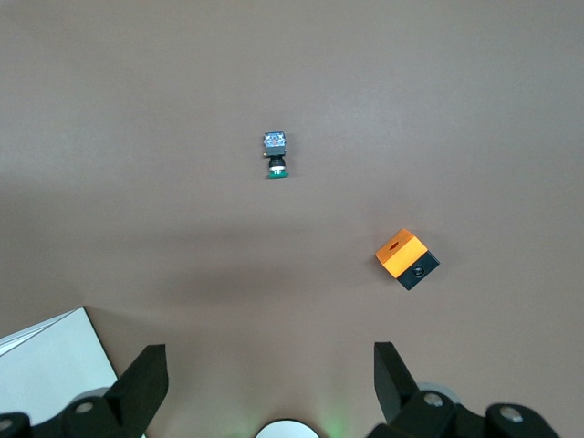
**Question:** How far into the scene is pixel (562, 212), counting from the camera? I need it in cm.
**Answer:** 63.6 centimetres

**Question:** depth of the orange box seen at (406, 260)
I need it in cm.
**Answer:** 58.6 centimetres

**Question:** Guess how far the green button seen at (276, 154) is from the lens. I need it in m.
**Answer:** 0.621 metres

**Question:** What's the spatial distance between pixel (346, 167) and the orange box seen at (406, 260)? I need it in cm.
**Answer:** 19.5 centimetres

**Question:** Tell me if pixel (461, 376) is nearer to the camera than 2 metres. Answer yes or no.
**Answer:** yes

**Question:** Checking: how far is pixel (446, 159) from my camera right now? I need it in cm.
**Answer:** 63.1 centimetres

